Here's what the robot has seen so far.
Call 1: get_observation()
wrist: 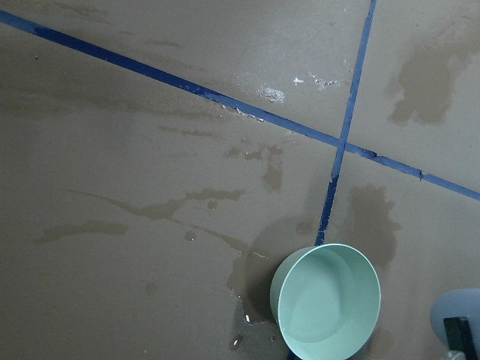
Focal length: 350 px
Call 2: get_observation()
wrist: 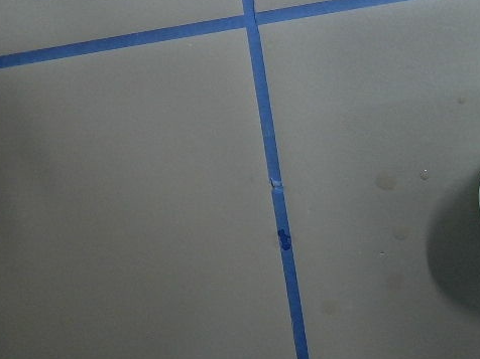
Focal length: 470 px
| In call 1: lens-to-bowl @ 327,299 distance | 0.384 m. |
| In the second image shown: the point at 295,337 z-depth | 0.387 m. |
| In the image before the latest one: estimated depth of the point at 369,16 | 0.421 m. |
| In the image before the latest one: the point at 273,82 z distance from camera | 0.376 m. |
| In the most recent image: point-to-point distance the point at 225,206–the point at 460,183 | 0.189 m. |
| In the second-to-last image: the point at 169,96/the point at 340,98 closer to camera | The point at 169,96. |
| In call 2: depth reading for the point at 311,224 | 0.379 m. |
